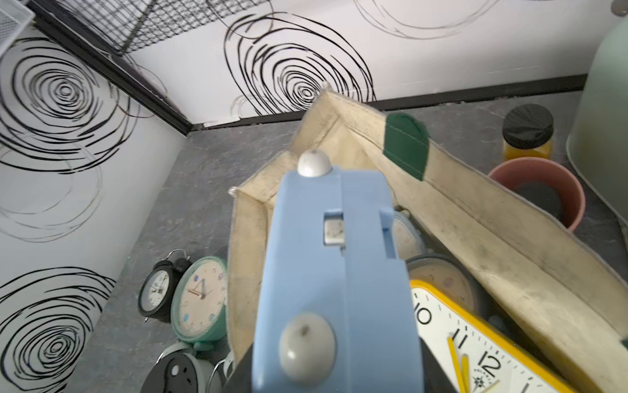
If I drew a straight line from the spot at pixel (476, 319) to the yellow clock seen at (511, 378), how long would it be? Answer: 3.7 cm
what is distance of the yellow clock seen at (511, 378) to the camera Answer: 18.9 cm
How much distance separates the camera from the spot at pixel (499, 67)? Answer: 41.7 cm
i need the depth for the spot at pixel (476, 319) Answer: 19.8 cm
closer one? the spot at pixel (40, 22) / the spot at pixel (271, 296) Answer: the spot at pixel (271, 296)
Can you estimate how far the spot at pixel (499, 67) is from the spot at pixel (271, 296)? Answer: 48.7 cm
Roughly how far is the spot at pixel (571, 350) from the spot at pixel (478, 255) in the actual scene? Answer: 6.9 cm
